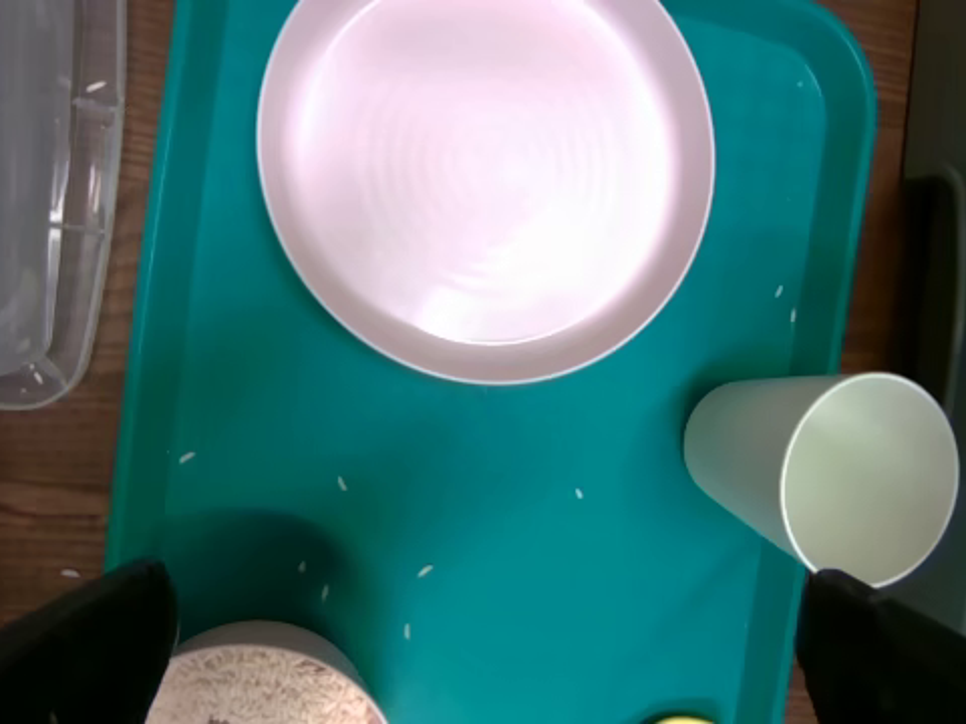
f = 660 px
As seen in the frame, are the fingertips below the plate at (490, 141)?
Yes.

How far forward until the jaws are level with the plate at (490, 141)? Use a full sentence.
The approach-axis offset between the TCP and the plate is 0.219 meters.

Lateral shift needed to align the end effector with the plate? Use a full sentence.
In the left-right direction, the plate is displaced from the claw by 0.001 meters right.

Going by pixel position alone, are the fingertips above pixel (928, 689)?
Yes.

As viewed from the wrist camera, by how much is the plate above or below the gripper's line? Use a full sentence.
Viewed through the wrist-mounted camera, the plate is displaced vertically from the gripper's boresight by 0.035 meters up.

